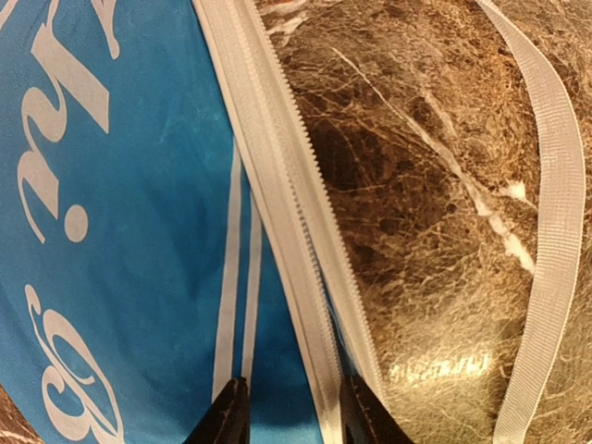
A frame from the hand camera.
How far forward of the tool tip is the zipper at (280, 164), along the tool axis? I'd say 2.6cm.
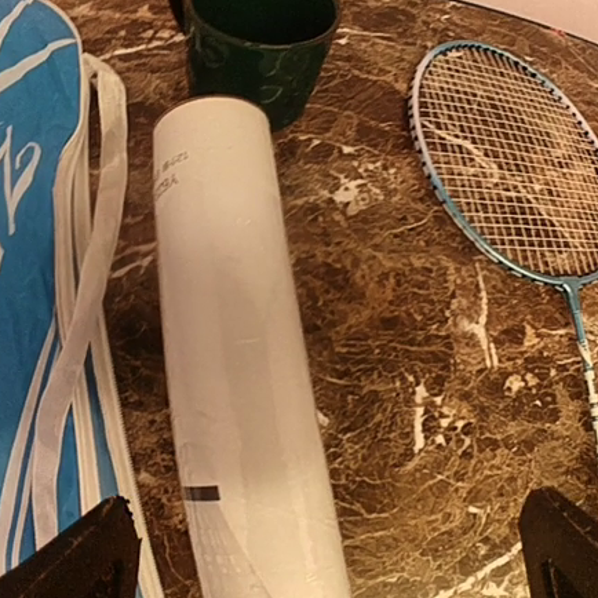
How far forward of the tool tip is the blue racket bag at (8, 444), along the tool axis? I'd say 6.7cm.
